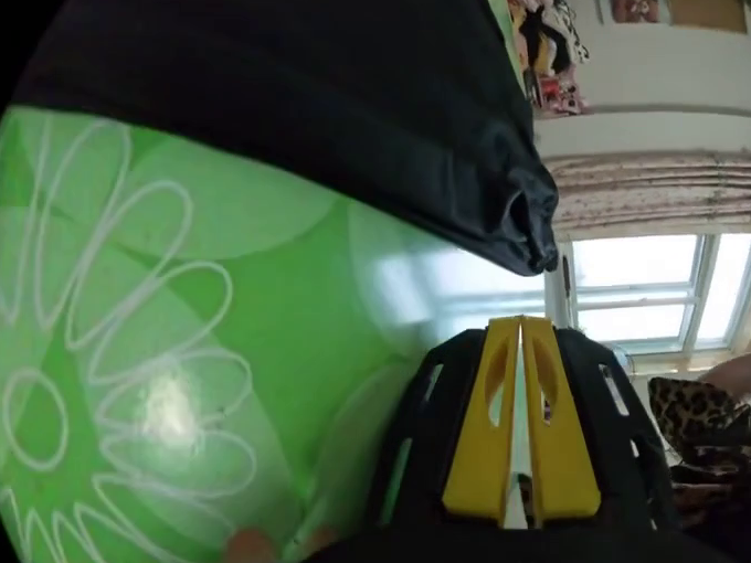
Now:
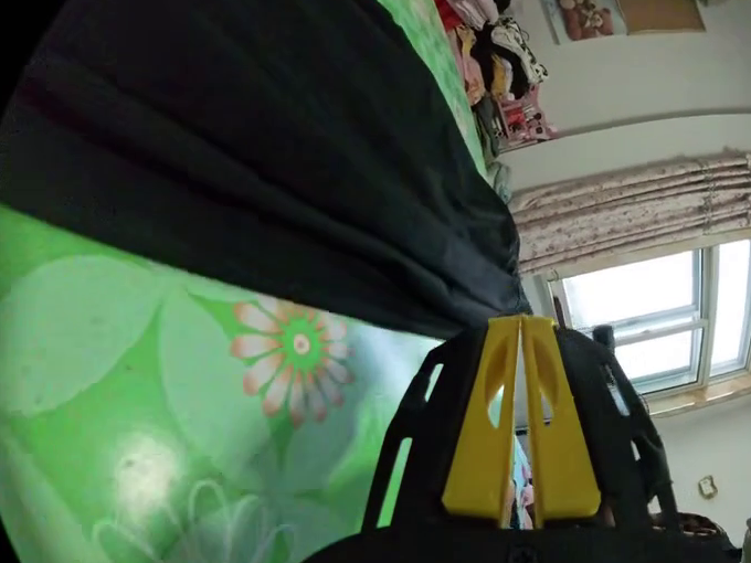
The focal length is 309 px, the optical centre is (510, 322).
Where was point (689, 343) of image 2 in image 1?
[680, 316]
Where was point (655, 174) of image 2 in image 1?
[673, 163]
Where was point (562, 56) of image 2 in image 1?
[605, 37]
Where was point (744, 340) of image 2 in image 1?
[732, 323]
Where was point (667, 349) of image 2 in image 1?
[659, 318]
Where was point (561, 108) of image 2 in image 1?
[595, 86]
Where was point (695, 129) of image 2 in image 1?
[718, 127]
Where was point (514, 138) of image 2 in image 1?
[547, 108]
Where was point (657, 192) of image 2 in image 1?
[672, 179]
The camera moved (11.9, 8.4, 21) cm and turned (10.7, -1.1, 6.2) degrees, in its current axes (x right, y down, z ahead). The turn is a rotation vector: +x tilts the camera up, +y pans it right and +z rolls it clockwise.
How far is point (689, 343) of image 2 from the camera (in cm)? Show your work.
Match in image 1: (680, 316)
Lens distortion: too large to triangulate
Depth ~ 279.0 cm
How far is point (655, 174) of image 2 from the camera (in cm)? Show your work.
Match in image 1: (673, 163)
Lens distortion: too large to triangulate
Depth ~ 160.3 cm
